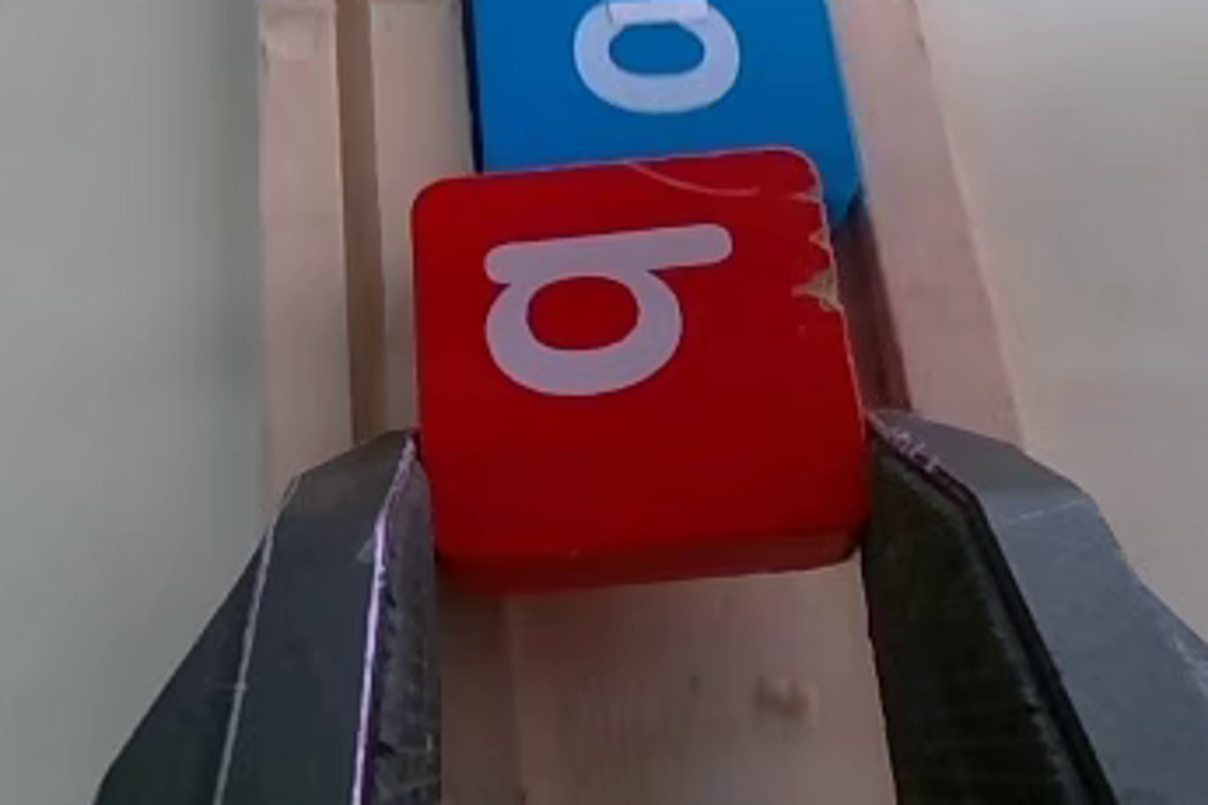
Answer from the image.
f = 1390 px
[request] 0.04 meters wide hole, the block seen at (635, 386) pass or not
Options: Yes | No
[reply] Yes
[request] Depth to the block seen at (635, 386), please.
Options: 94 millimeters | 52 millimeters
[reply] 94 millimeters
